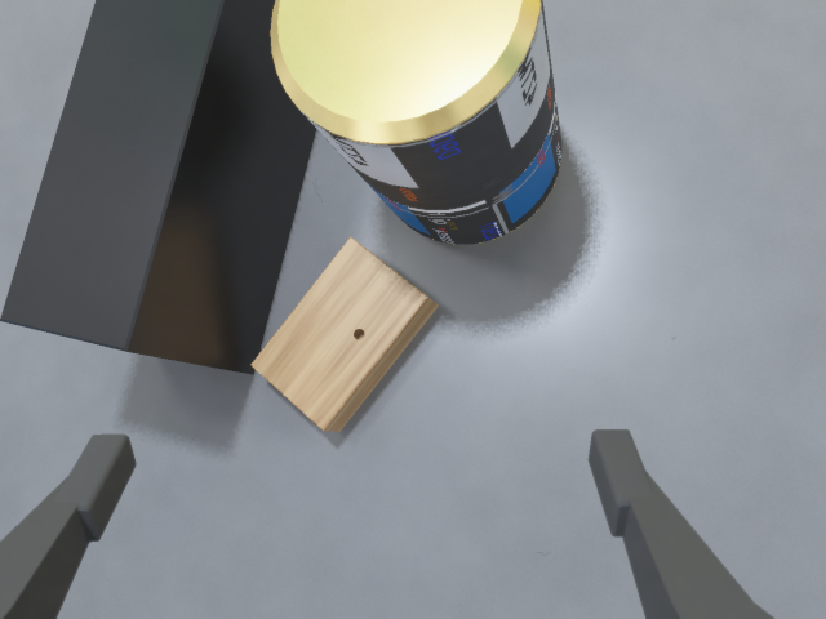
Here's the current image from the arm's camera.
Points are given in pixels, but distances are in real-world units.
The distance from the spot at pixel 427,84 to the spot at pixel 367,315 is 11.0 centimeters.
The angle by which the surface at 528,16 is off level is 45°.
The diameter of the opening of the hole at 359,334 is 0.4 centimeters.
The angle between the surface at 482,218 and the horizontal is 90°.
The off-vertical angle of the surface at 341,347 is 90°.
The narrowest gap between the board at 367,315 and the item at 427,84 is 1.7 centimeters.
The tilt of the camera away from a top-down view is 18°.
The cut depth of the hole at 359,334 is 0.6 centimeters.
